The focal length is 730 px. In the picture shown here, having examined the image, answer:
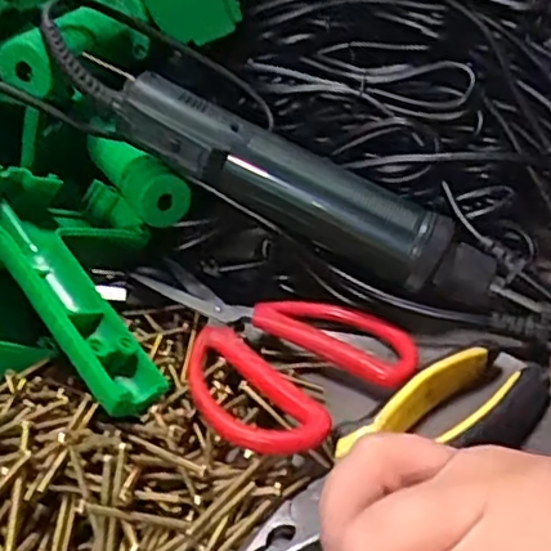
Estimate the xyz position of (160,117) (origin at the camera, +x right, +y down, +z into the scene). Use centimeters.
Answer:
(-5.9, -8.1, 37.5)

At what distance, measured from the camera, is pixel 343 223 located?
1.239ft

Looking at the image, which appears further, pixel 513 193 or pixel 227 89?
pixel 227 89

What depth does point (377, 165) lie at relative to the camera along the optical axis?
431 mm

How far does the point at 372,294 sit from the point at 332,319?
0.089 feet

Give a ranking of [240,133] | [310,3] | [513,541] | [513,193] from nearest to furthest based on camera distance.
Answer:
[513,541]
[240,133]
[513,193]
[310,3]

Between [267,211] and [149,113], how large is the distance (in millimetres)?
79

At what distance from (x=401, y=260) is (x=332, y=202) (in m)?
0.046

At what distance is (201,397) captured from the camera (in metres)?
0.311

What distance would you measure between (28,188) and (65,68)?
0.215ft

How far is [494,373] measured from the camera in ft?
1.143

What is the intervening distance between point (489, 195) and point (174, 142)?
0.196 m

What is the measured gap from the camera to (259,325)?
37.1 centimetres

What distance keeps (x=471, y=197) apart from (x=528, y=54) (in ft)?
0.302

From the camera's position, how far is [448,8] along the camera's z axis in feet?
1.435

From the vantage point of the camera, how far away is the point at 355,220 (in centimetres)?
37.5

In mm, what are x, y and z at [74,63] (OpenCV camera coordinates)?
(-105, -110, 379)

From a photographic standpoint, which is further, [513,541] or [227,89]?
[227,89]

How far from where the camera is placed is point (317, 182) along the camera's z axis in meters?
0.376

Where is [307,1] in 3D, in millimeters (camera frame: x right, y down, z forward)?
(21, -178, 472)

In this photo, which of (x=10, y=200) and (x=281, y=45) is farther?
(x=281, y=45)

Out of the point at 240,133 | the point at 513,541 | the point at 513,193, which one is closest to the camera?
the point at 513,541

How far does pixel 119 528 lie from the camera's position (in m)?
0.270
